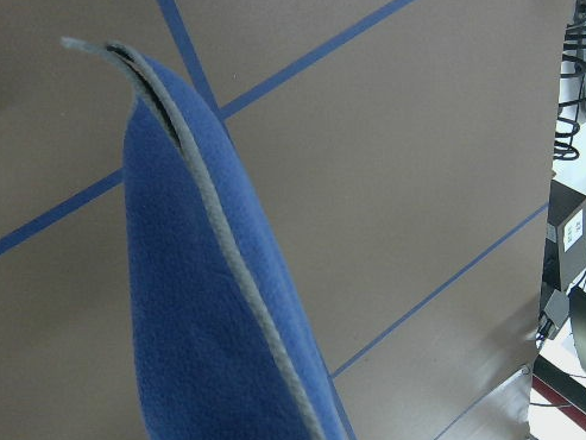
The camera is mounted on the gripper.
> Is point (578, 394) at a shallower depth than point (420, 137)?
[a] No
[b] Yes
[a]
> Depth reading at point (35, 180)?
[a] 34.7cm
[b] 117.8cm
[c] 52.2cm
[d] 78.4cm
[a]
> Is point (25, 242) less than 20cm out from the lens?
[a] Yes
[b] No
[b]
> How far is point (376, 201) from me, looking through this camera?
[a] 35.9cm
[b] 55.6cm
[b]
